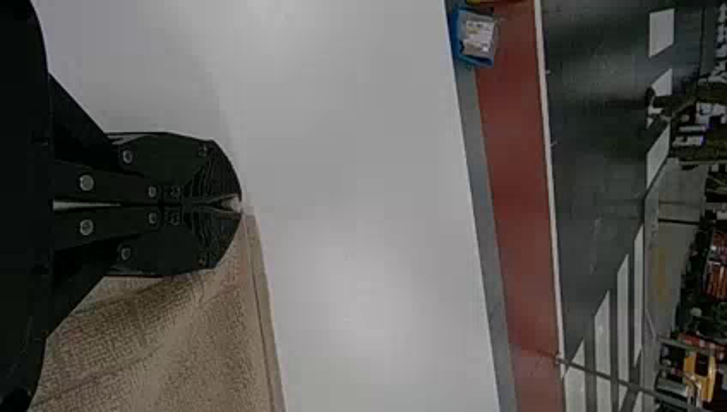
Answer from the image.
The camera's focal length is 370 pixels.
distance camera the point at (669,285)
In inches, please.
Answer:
About 279.0 in
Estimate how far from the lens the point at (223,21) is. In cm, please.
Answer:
About 20.9 cm
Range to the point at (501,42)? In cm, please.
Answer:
About 211.5 cm
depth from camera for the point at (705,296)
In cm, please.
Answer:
About 841.4 cm
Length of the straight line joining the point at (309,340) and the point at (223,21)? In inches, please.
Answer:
About 8.4 in
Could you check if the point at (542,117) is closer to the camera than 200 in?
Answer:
Yes
